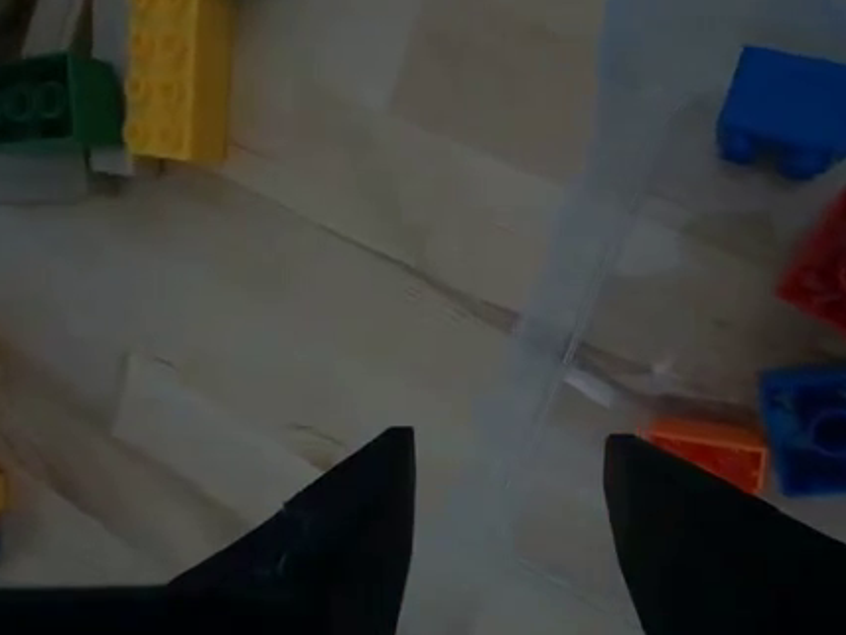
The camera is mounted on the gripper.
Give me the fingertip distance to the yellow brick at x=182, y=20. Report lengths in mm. Approximately 211 millimeters.
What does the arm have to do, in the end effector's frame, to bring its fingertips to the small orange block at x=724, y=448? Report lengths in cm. 6.4 centimeters right, 3.4 centimeters down, 6.0 centimeters forward.
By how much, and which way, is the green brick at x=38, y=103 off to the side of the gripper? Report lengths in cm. 16.8 centimeters left.
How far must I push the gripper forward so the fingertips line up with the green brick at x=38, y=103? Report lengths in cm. Approximately 15.8 centimeters.
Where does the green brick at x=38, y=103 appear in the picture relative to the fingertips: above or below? Above.
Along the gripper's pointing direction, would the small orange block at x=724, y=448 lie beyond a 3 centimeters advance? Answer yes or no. Yes.
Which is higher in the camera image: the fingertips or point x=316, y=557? The fingertips.
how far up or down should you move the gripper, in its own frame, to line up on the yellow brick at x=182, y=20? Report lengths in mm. 84 millimeters up.
